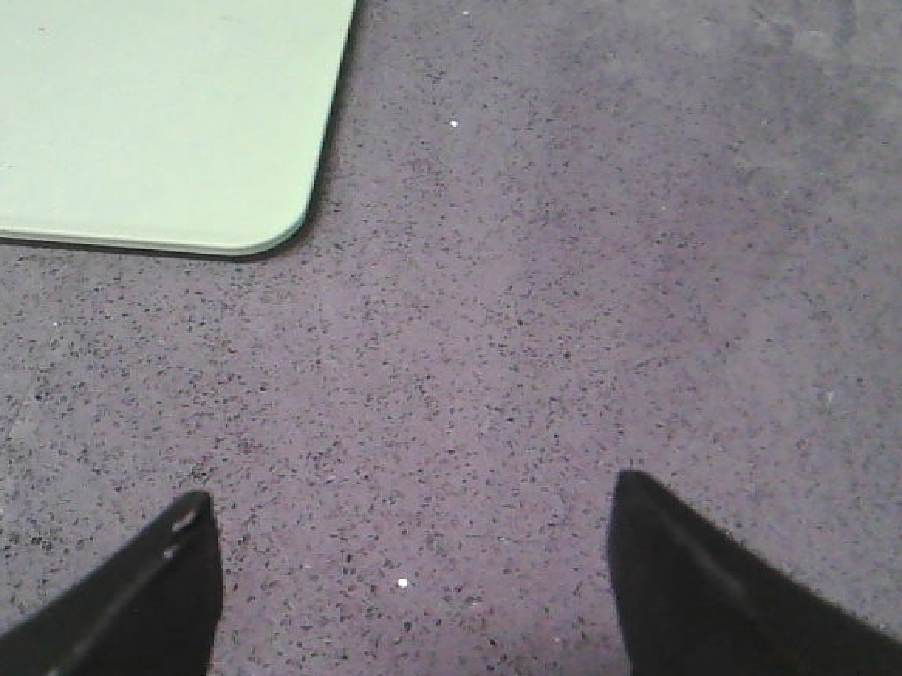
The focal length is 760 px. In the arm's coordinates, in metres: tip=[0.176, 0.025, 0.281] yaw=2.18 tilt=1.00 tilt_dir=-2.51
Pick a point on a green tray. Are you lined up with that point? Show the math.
Green tray: pixel (130, 112)
Going straight down, the gripper lands: below the image
Offset right in the image ≈ -0.168 m
Offset up in the image ≈ 0.320 m
Image right, in the arm's axes = (cos(yaw), sin(yaw)) = (cos(2.18), sin(2.18)) = (-0.572, 0.820)
Image up, in the arm's axes = (-sin(yaw), cos(yaw)) = (-0.820, -0.572)
Move = offset right * image right + offset up * image up = -0.168 * (-0.572, 0.820) + 0.320 * (-0.820, -0.572) = (-0.166, -0.321) m
Goal = tip + move = (0.176, 0.025) + (-0.166, -0.321) = (0.010, -0.296) m
Distance to move = sqrt((-0.166)^2 + (-0.321)^2) = 0.361 m
Lined up (within 0.02 m)? 0.361 >= 0.02, so no
